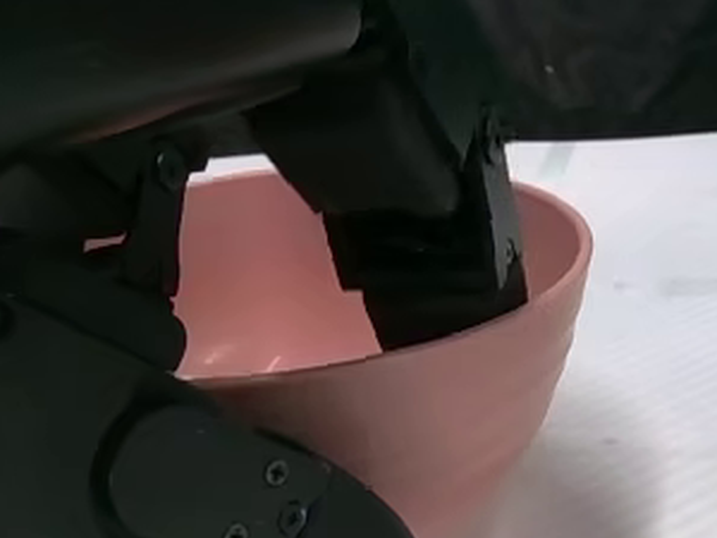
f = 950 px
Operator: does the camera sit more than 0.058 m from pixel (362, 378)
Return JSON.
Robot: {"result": true}
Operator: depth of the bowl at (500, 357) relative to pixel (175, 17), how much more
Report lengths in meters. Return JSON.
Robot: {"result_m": 0.071}
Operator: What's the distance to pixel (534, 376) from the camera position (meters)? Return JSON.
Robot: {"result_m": 0.154}
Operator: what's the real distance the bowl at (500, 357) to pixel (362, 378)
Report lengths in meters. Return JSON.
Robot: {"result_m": 0.023}
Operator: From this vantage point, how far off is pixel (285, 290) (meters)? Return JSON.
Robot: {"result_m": 0.239}
